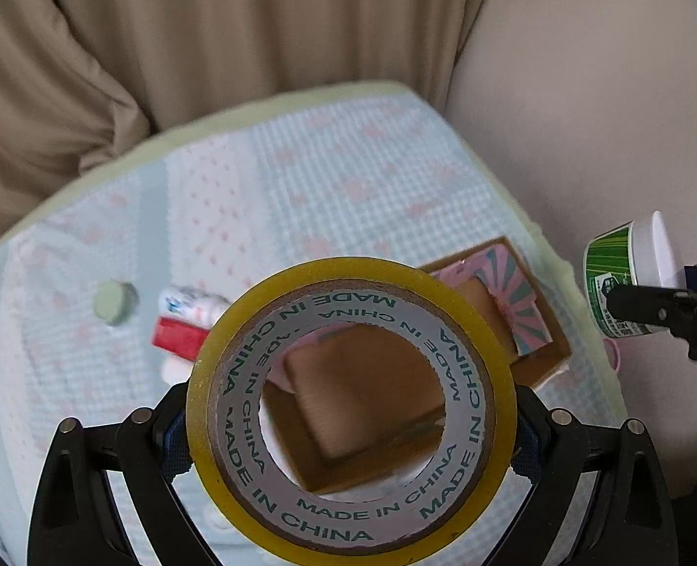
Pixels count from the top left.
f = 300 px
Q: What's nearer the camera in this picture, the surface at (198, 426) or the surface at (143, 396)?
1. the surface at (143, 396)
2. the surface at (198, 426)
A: 2
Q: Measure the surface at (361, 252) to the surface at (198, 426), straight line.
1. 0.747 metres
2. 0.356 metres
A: 2
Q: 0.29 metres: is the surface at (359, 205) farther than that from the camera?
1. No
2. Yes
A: 2
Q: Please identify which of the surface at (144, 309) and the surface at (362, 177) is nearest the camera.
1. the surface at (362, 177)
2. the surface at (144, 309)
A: 2
